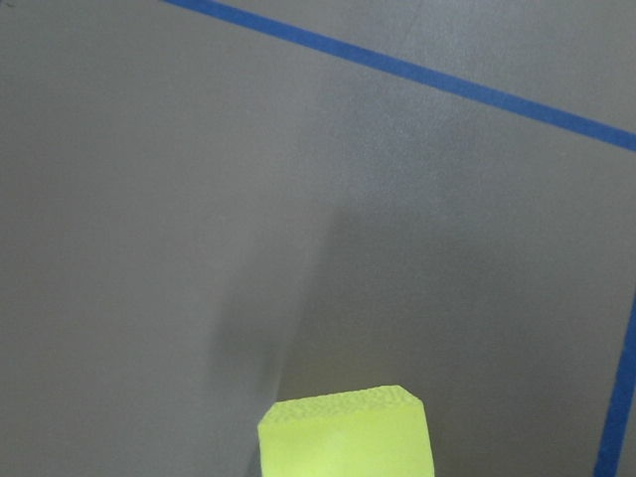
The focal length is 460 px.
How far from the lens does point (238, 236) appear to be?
0.241m

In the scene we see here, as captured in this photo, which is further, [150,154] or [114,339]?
[150,154]

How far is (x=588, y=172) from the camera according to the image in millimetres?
244

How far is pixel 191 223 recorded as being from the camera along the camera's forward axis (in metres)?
0.243

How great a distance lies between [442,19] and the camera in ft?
0.870

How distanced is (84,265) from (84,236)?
0.63 inches

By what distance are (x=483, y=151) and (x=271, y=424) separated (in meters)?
0.176

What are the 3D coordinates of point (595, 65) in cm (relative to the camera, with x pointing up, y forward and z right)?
(9.7, 25.7, 15.6)

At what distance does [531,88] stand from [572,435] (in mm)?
181

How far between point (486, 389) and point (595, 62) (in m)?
0.192

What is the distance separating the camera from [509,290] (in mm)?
232

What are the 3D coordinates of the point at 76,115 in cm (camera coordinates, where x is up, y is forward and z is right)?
(6.8, 25.7, -13.6)

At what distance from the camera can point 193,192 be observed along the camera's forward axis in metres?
0.246

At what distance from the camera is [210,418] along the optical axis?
22.2 centimetres

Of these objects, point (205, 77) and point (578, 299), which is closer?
point (578, 299)

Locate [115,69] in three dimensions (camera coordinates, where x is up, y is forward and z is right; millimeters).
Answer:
(96, 263, -116)

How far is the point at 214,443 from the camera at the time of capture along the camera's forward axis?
21.9 centimetres

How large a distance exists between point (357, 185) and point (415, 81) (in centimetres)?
6.9

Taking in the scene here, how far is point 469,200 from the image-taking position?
242mm

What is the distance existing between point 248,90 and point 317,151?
5.3 centimetres

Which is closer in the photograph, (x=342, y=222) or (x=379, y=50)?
(x=342, y=222)
